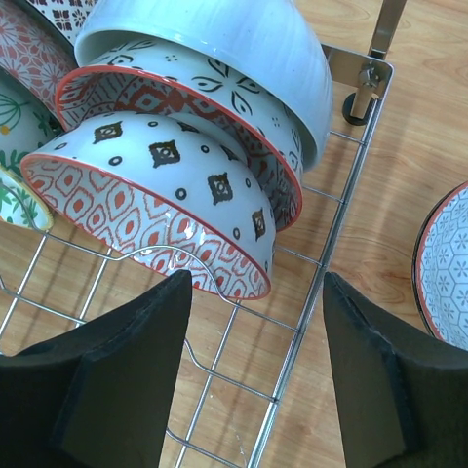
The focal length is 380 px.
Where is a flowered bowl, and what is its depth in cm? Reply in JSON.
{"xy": [141, 180], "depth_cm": 12.0}
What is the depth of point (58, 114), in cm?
16.8
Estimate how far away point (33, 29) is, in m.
0.17
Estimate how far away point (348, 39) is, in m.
0.29
